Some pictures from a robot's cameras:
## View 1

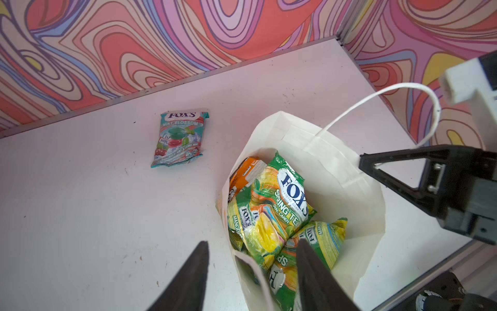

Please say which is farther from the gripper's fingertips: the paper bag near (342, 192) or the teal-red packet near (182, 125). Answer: the teal-red packet
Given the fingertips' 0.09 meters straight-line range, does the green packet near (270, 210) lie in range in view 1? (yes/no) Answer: no
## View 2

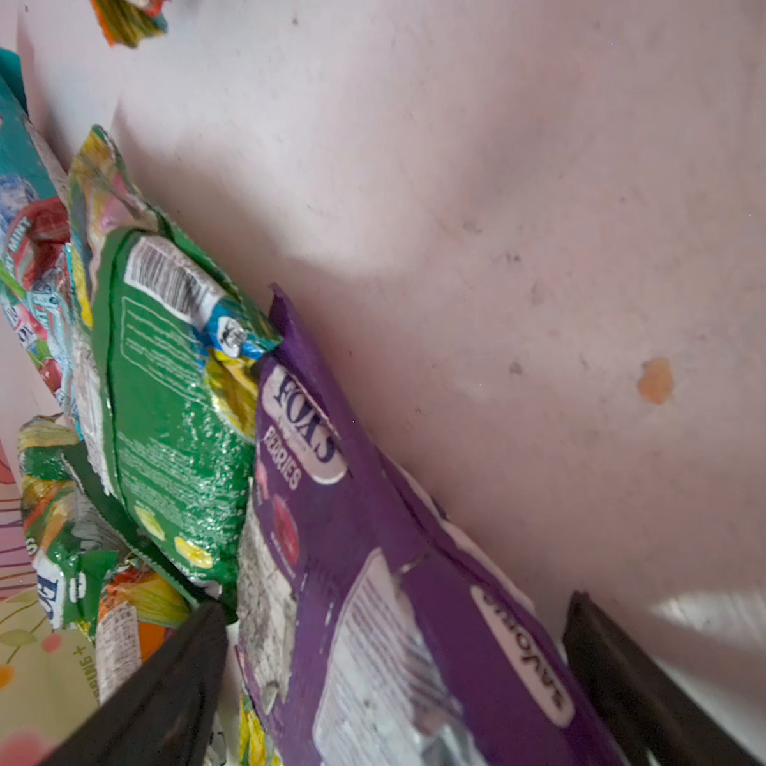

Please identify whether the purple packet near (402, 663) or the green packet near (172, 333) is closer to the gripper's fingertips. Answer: the purple packet
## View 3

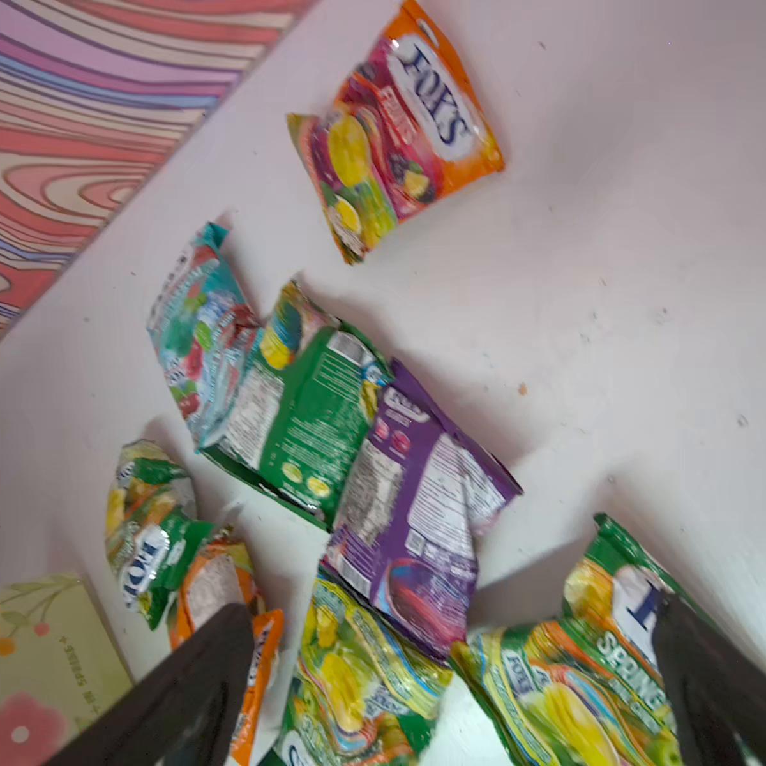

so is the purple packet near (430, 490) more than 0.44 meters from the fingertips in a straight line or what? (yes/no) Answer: no
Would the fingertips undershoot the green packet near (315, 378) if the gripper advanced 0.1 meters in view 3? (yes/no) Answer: yes
